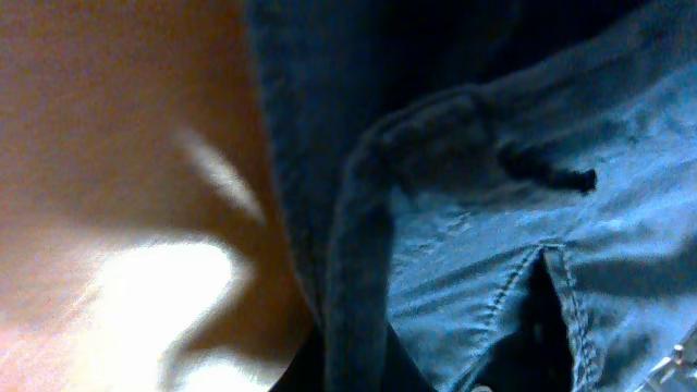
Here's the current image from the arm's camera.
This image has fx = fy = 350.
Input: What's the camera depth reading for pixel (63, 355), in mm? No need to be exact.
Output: 82
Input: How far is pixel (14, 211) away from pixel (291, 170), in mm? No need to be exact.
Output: 51
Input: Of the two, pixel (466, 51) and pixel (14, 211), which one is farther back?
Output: pixel (466, 51)
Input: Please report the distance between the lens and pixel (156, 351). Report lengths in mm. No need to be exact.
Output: 93
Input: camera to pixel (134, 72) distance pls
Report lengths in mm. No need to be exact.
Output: 60
